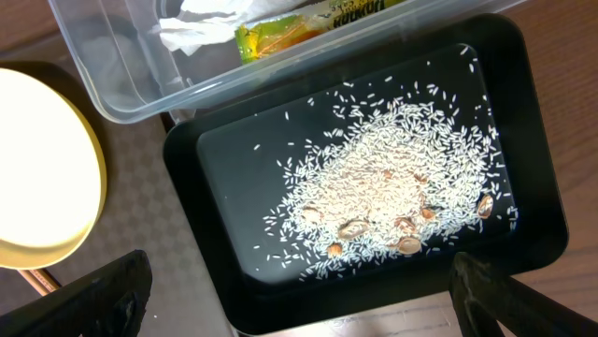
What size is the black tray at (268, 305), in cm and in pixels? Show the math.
Real span ≈ 27.4 cm
Edges: (189, 220), (544, 133)
Apparent span = √((544 - 189)² + (220 - 133)²) = 366 px
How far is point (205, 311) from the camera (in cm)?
29.8
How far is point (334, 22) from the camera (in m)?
0.225
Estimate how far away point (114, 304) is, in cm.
7.9
